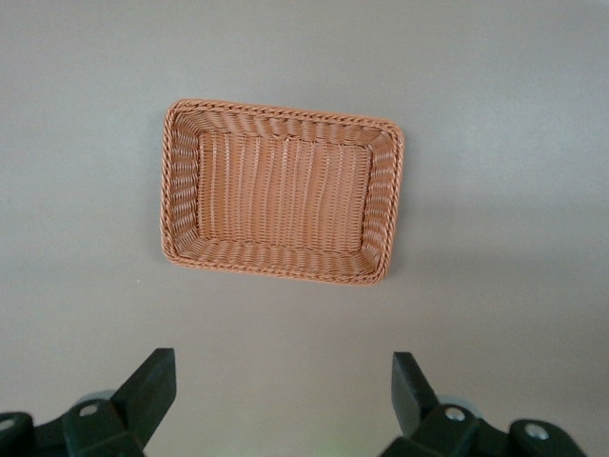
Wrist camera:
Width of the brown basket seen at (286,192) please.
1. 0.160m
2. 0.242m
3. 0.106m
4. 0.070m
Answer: 2
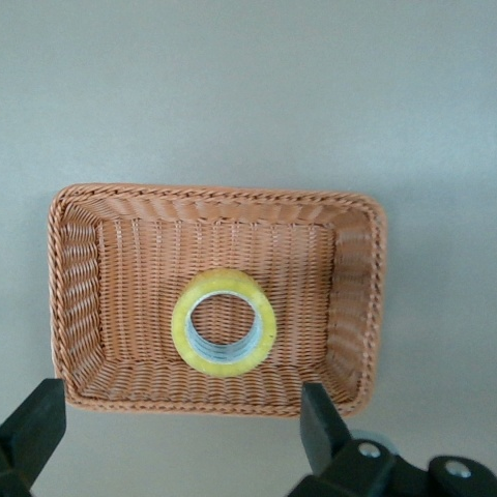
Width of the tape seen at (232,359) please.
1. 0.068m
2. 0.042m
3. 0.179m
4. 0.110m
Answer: 4
